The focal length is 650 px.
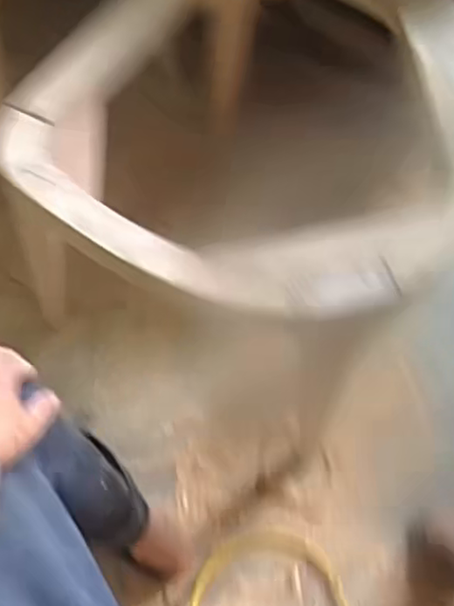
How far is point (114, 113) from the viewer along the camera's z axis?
116.8 centimetres

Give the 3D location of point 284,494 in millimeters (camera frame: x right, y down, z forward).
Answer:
(85, 286, 978)

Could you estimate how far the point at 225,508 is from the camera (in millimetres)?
966

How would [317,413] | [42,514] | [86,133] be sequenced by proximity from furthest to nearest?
[317,413]
[86,133]
[42,514]

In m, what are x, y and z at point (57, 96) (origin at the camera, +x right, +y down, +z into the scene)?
(-0.186, -0.226, 0.706)

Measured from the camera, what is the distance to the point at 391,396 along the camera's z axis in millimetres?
1035

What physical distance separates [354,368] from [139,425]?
35.0 centimetres

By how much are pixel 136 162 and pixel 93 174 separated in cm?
47.8

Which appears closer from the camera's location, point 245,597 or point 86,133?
point 86,133

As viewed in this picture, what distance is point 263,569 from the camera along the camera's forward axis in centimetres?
93.4

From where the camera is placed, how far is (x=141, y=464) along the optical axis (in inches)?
39.53

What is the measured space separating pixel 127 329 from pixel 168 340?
0.232ft

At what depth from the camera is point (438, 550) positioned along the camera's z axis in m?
0.889

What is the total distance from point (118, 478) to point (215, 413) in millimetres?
299

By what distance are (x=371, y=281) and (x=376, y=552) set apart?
489 mm

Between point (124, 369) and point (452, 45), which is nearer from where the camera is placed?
point (452, 45)

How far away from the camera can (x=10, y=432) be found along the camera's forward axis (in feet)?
1.706

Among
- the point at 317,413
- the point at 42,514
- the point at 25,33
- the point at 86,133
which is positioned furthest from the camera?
the point at 317,413

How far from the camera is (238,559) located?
938 mm

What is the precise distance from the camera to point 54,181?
26.62 inches

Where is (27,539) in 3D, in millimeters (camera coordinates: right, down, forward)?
(-156, 184, 502)

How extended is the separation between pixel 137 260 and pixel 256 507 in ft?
1.652

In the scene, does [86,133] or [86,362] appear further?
[86,362]
